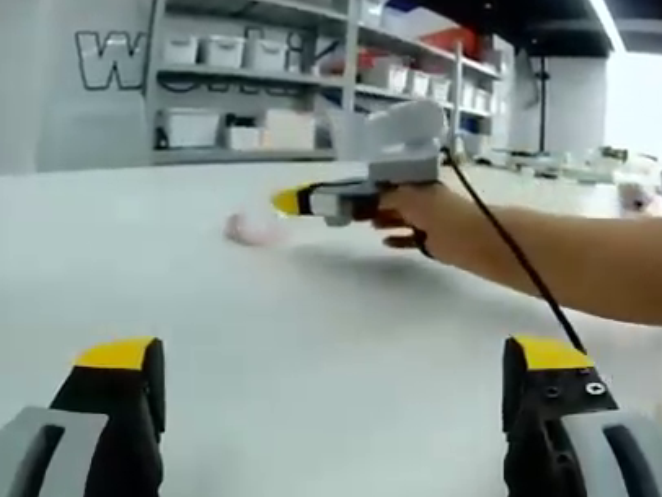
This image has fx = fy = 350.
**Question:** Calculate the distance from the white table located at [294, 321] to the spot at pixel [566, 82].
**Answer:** Roughly 19.0 feet in a straight line.

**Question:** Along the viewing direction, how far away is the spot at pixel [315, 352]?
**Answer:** It's roughly 0.7 feet from the lens.

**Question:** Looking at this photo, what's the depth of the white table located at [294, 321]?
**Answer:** Roughly 0.8 feet.

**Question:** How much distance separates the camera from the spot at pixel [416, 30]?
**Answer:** I'd say 12.7 feet.

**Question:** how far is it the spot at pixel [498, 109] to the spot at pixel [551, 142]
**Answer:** That's roughly 3.9 feet.

